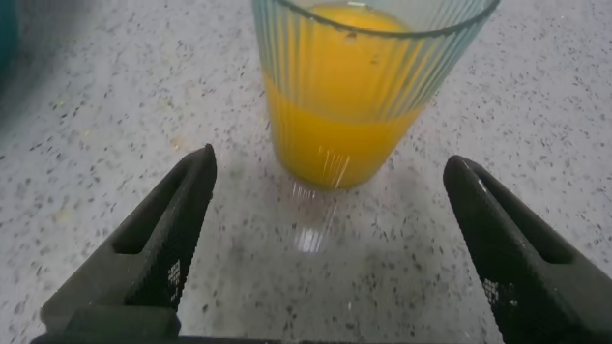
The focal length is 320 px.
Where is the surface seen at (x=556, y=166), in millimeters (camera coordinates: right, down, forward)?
(160, -3, 199)

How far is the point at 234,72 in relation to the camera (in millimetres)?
219

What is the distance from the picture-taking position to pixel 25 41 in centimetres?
21.9

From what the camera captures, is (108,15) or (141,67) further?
(108,15)

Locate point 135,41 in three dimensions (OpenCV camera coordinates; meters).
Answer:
(-0.124, -0.096, 0.227)

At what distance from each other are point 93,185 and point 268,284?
111mm

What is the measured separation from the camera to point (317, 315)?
0.479ft

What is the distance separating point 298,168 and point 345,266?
56mm

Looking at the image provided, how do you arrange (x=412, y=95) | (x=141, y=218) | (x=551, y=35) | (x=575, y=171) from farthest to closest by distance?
(x=551, y=35) → (x=575, y=171) → (x=412, y=95) → (x=141, y=218)

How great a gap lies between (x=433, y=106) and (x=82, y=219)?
0.223 m

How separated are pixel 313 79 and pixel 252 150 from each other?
0.094 metres

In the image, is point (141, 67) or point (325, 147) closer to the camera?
point (325, 147)

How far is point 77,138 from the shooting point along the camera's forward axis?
7.22 inches

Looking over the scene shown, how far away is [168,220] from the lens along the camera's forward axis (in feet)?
0.275

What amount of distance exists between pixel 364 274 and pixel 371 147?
0.065 meters

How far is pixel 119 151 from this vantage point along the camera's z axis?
0.181m

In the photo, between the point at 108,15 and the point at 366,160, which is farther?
the point at 108,15

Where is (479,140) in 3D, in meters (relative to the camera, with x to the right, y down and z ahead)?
(0.113, -0.021, 0.205)

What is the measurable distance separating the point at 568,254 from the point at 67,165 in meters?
0.223

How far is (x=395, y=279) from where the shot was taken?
0.514 ft

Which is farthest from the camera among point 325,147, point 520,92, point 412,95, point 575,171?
point 520,92

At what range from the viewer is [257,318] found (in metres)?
0.143

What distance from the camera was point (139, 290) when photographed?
0.219ft
